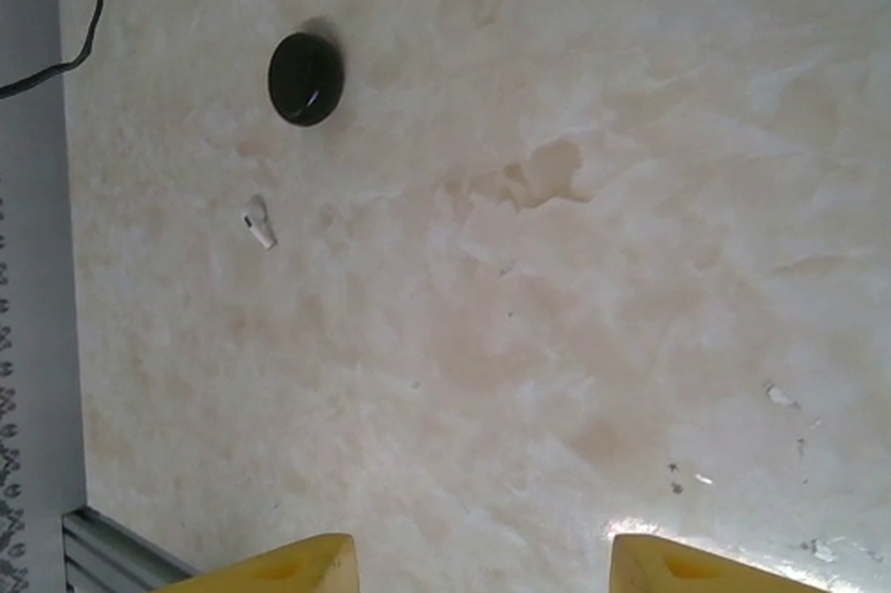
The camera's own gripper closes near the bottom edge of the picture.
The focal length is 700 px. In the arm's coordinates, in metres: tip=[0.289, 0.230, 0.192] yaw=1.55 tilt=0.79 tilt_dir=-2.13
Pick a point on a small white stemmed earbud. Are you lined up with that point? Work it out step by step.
Small white stemmed earbud: at (259, 227)
Where the gripper would land if lowered straight down: (837, 379)
Error right in the image: about -0.320 m
Error up in the image: about 0.058 m
Image right, in the arm's axes = (cos(yaw), sin(yaw)) = (cos(1.55), sin(1.55)) = (0.021, 1.000)
Image up, in the arm's axes = (-sin(yaw), cos(yaw)) = (-1.000, 0.021)
Move = error right * image right + error up * image up = -0.320 * (0.021, 1.000) + 0.058 * (-1.000, 0.021) = (-0.065, -0.319) m
New position = tip + move = (0.289, 0.230) + (-0.065, -0.319) = (0.224, -0.089) m
Distance to move = sqrt((-0.065)^2 + (-0.319)^2) = 0.326 m
Lined up (within 0.02 m)? 0.326 >= 0.02, so no
